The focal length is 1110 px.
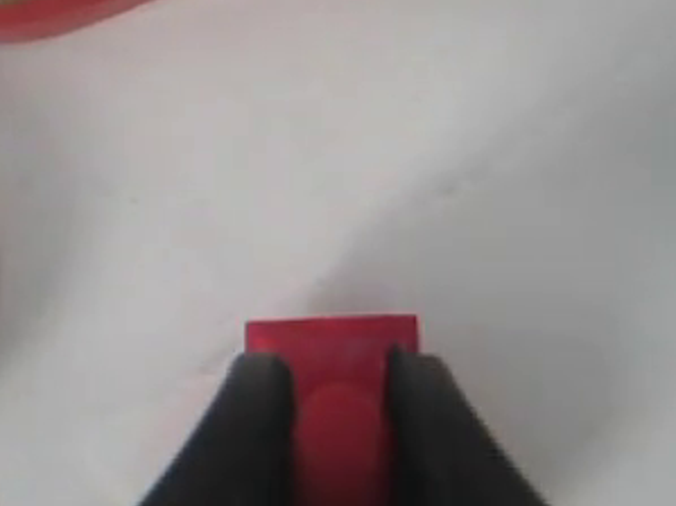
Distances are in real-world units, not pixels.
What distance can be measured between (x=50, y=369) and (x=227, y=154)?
3.9 centimetres

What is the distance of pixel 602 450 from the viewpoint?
0.163 m

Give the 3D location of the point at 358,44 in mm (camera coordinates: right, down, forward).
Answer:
(3, -32, 168)

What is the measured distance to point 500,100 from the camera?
0.168 meters

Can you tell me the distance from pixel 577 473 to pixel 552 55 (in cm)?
6.2

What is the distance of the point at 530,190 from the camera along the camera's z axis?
6.56 inches

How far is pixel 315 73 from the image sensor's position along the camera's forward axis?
6.56 inches

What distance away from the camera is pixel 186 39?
0.545 ft

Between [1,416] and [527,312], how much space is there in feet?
0.250

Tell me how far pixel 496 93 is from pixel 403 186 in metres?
0.020

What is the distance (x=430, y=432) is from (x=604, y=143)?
83 mm

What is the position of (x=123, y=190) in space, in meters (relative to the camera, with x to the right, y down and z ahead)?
(-0.032, -0.009, 0.163)

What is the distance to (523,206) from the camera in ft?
0.546

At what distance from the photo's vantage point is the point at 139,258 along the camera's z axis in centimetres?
16.2

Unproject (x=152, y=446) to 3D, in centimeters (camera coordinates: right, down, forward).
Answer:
(-2.6, 2.7, 15.9)

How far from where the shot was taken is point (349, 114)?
16.6 centimetres

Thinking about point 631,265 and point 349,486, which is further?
point 631,265

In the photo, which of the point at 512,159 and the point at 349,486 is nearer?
the point at 349,486

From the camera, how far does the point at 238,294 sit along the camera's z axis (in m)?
0.162

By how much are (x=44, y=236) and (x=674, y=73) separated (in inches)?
3.86

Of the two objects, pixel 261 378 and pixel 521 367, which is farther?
pixel 521 367
